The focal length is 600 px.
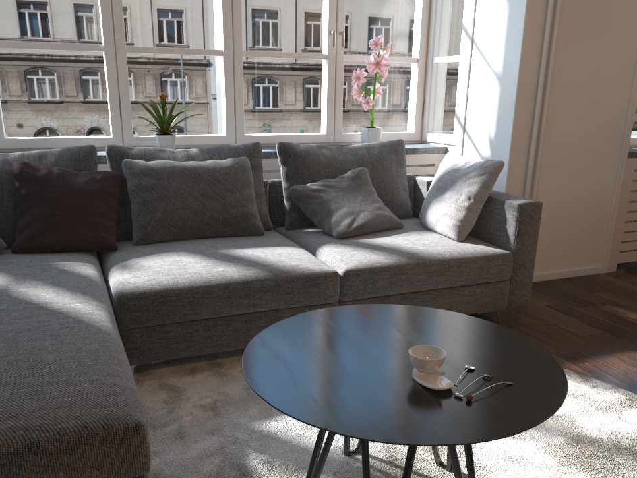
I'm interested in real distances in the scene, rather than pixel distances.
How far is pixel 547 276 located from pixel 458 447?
222 cm

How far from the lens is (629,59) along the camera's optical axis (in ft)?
12.3

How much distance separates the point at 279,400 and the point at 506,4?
2990 mm

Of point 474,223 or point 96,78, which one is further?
point 96,78

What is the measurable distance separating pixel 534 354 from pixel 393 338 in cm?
39

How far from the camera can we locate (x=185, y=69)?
54.3m

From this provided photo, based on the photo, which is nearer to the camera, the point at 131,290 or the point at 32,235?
the point at 131,290

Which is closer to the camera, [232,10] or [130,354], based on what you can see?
[130,354]

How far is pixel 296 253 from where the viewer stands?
2.79m

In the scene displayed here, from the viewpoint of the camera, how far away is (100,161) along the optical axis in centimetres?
327

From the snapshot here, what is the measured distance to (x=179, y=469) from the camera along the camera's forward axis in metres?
1.83

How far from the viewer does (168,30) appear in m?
53.6

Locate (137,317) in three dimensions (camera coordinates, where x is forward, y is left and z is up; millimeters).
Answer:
(2303, 707, -305)

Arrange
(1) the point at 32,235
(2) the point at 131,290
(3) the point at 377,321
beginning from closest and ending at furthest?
1. (3) the point at 377,321
2. (2) the point at 131,290
3. (1) the point at 32,235

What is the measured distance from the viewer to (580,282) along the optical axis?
386 centimetres

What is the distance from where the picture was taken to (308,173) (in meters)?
3.38

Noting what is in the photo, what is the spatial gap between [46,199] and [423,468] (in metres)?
2.03

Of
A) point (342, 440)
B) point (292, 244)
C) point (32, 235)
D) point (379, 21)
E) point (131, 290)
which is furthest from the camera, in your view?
point (379, 21)

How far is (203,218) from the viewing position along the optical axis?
9.78 feet

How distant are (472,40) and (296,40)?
50.3 meters

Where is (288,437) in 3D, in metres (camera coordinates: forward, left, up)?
(2.01, 0.10, -0.69)

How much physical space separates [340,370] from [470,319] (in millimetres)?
570

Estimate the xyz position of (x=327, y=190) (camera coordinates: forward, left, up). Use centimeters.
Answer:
(327, -5, 26)
